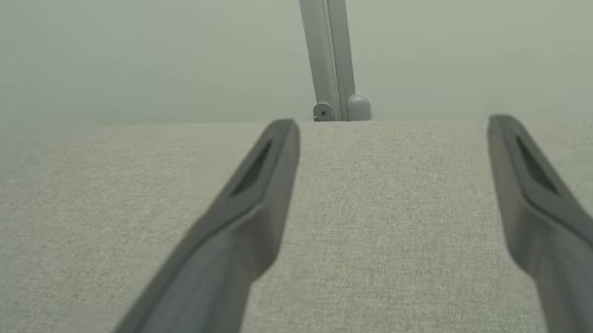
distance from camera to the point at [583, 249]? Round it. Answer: 7 centimetres
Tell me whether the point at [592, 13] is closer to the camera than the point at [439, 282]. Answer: No
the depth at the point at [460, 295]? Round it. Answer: 29 centimetres
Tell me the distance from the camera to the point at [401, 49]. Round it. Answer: 76 centimetres
